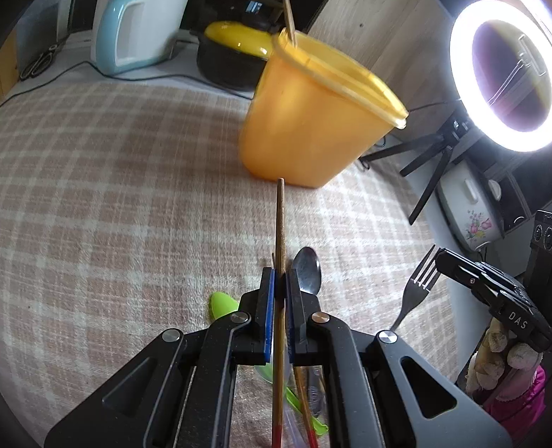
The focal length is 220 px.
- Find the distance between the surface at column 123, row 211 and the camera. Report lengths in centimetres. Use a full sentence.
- The z-distance from the camera to the surface at column 123, row 211 is 15.6 centimetres.
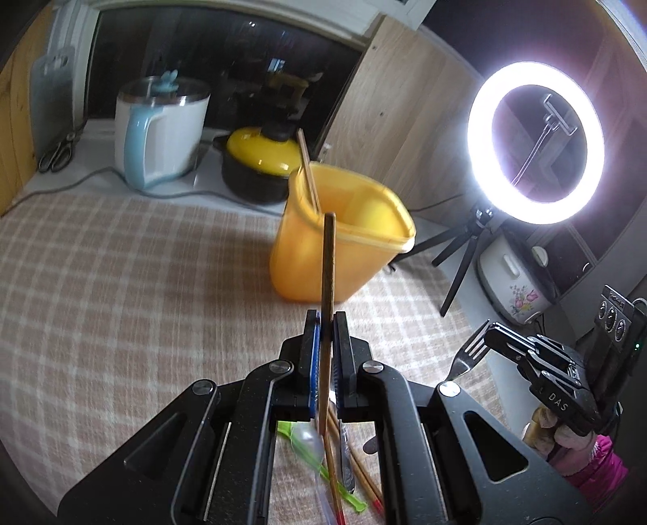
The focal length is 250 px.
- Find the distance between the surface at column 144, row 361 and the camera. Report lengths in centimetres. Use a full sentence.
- The z-distance from the camera to the surface at column 144, row 361 is 18.4 centimetres.
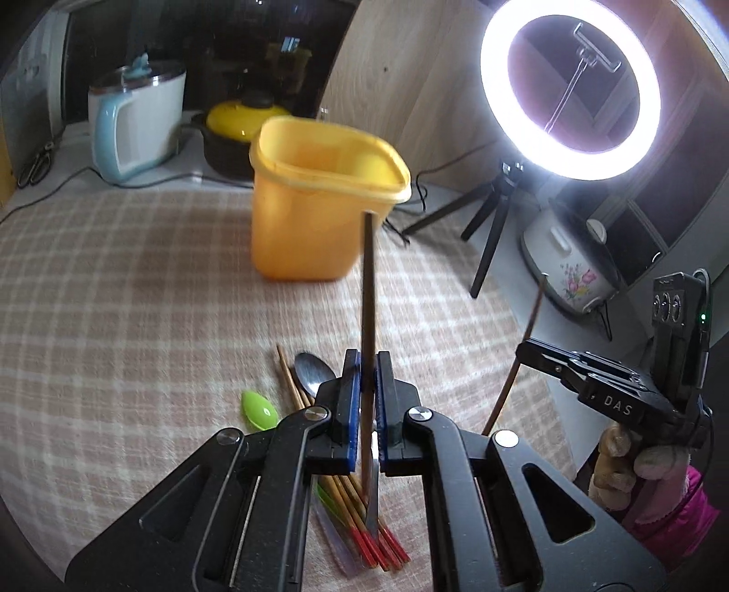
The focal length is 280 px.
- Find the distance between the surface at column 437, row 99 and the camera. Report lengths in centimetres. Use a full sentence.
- The z-distance from the camera to the surface at column 437, row 99 is 44.6 centimetres.
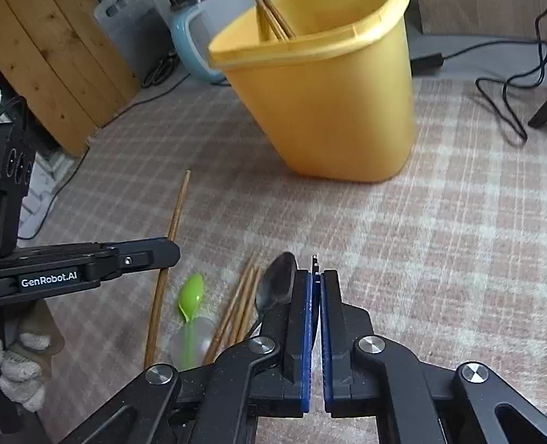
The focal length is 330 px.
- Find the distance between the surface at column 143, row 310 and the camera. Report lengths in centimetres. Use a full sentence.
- The z-distance from the camera to the surface at column 143, row 310 is 29.7 centimetres.
